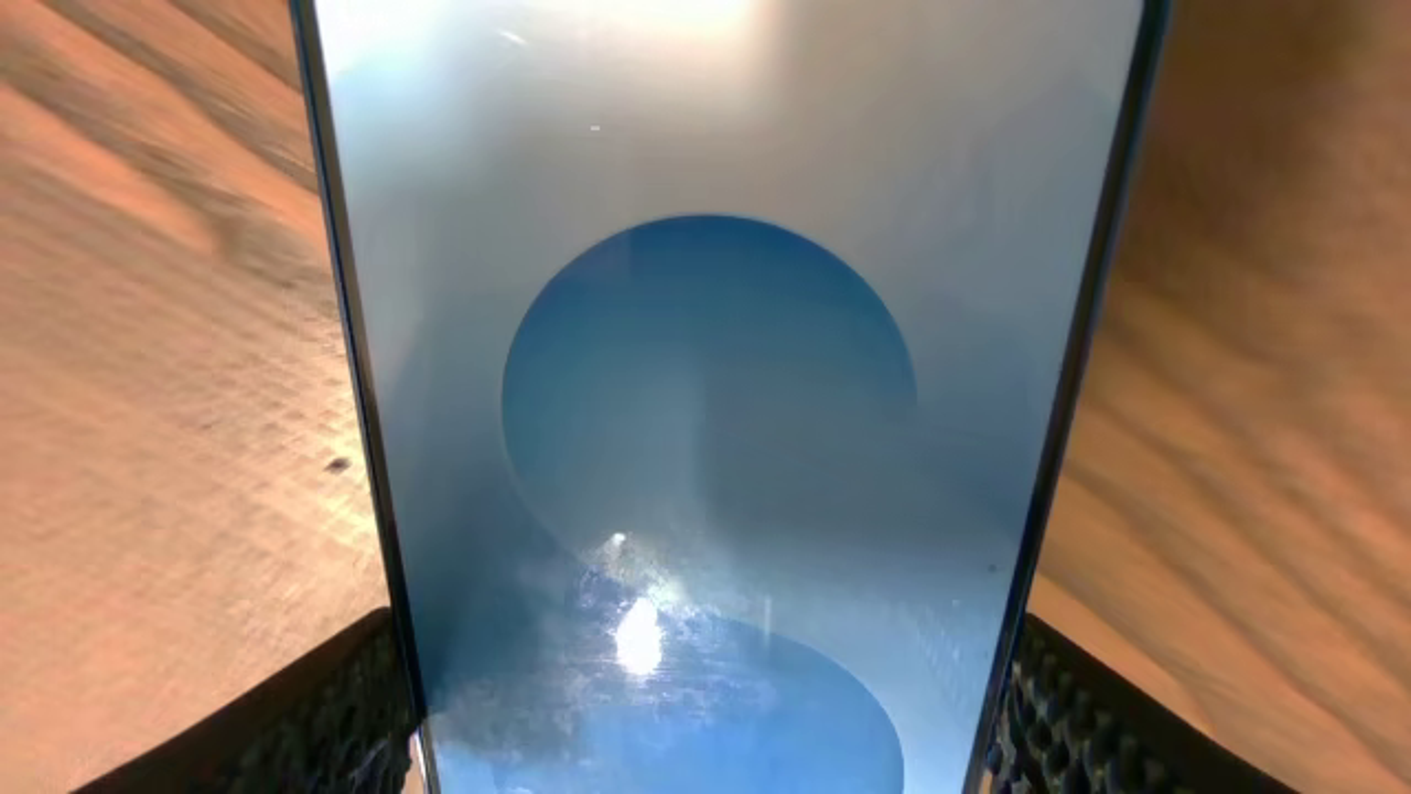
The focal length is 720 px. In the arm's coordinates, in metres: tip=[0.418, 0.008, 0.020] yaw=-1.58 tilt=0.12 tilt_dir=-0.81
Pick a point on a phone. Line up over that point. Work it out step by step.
Phone: pixel (722, 221)
Going straight down, the gripper lands at: (703, 650)
Offset right in the picture ≈ 0.001 m
Offset up in the picture ≈ 0.056 m
Picture right, in the arm's axes = (cos(yaw), sin(yaw)) = (cos(-1.58), sin(-1.58)) = (-0.009, -1.000)
Picture up, in the arm's axes = (-sin(yaw), cos(yaw)) = (1.000, -0.009)
Move = offset right * picture right + offset up * picture up = 0.001 * (-0.009, -1.000) + 0.056 * (1.000, -0.009) = (0.056, -0.002) m
Goal = tip + move = (0.418, 0.008) + (0.056, -0.002) = (0.474, 0.006) m
Length of the move = sqrt(0.056^2 + (-0.002)^2) = 0.056 m
Lined up before moving (within 0.02 m)? 0.056 >= 0.02, so no
